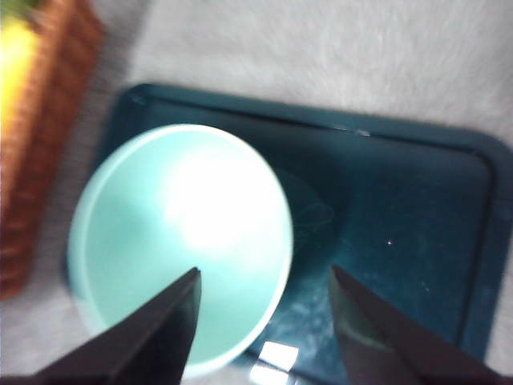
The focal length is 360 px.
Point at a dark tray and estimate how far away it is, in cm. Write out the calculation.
Location: (401, 202)
Opposite edges: (283, 342), (316, 109)
Size in the image = sqrt((316 - 283)^2 + (342 - 109)^2) = 235 px
Physical size ≈ 14.0 cm
Depth = focal length * physical size / size in the image = 360 * 14.0 / 235 = 21.4 cm
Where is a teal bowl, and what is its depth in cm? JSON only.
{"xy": [184, 198], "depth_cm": 23.4}
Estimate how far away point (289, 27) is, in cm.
24.2
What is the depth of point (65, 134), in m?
0.280
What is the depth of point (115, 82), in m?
0.281
